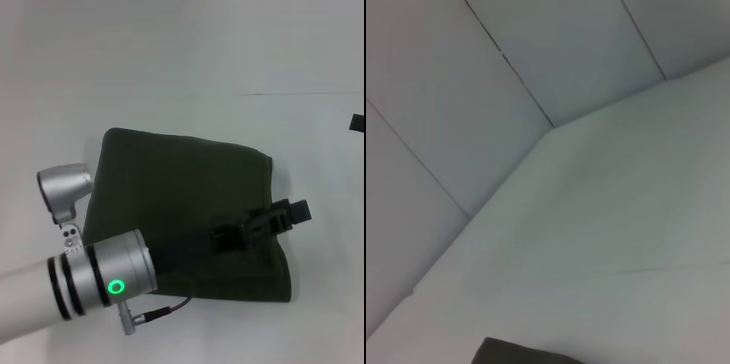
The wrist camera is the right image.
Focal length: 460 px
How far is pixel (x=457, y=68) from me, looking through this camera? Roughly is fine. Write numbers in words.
one thousand one hundred forty-one millimetres
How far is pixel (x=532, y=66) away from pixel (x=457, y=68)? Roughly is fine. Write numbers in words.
one hundred ninety-four millimetres
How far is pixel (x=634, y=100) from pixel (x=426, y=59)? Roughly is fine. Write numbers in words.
four hundred ninety-two millimetres
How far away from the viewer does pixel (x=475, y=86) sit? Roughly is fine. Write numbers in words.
one thousand one hundred seventy-one millimetres
